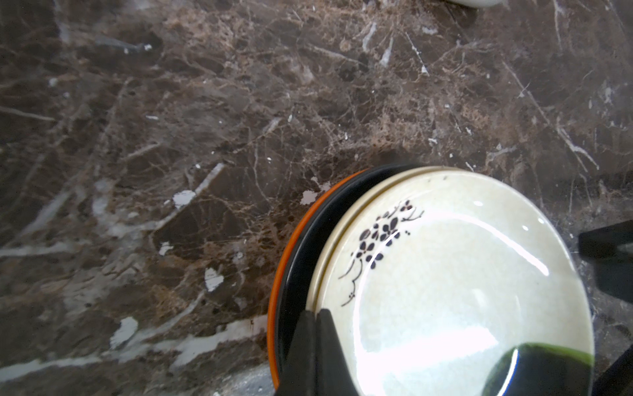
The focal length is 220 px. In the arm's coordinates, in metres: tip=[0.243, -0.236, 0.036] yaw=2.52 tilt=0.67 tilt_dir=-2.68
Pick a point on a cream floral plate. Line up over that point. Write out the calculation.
Cream floral plate: at (445, 274)
Going straight down, the gripper lands at: (292, 303)
Error right in the picture: about 0.086 m
Error up in the picture: about 0.012 m
Picture right, in the arm's axes = (cos(yaw), sin(yaw)) = (cos(2.52), sin(2.52)) = (-0.813, 0.582)
Picture up, in the arm's axes = (-sin(yaw), cos(yaw)) = (-0.582, -0.813)
Move = error right * picture right + error up * picture up = 0.086 * (-0.813, 0.582) + 0.012 * (-0.582, -0.813) = (-0.077, 0.040) m
Goal = tip + move = (0.243, -0.236) + (-0.077, 0.040) = (0.166, -0.196) m
Distance to move = sqrt((-0.077)^2 + 0.040^2) = 0.087 m
Lined up to begin with (within 0.02 m)? 0.087 >= 0.02, so no
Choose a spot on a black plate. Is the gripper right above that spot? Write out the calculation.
Black plate: at (301, 261)
Going straight down, the gripper lands at: (292, 303)
Error right in the picture: about -0.002 m
Error up in the picture: about 0.025 m
Picture right, in the arm's axes = (cos(yaw), sin(yaw)) = (cos(2.52), sin(2.52)) = (-0.813, 0.582)
Picture up, in the arm's axes = (-sin(yaw), cos(yaw)) = (-0.582, -0.813)
Move = error right * picture right + error up * picture up = -0.002 * (-0.813, 0.582) + 0.025 * (-0.582, -0.813) = (-0.013, -0.021) m
Goal = tip + move = (0.243, -0.236) + (-0.013, -0.021) = (0.230, -0.257) m
Distance to move = sqrt((-0.013)^2 + (-0.021)^2) = 0.025 m
Lined up (within 0.02 m)? 0.025 >= 0.02, so no
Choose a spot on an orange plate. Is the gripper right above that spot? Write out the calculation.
Orange plate: at (274, 301)
Going straight down, the gripper lands at: (292, 303)
Error right in the picture: about -0.014 m
Error up in the picture: about 0.009 m
Picture right, in the arm's axes = (cos(yaw), sin(yaw)) = (cos(2.52), sin(2.52)) = (-0.813, 0.582)
Picture up, in the arm's axes = (-sin(yaw), cos(yaw)) = (-0.582, -0.813)
Move = error right * picture right + error up * picture up = -0.014 * (-0.813, 0.582) + 0.009 * (-0.582, -0.813) = (0.006, -0.015) m
Goal = tip + move = (0.243, -0.236) + (0.006, -0.015) = (0.249, -0.251) m
Distance to move = sqrt(0.006^2 + (-0.015)^2) = 0.016 m
Lined up (within 0.02 m)? 0.016 < 0.02, so yes
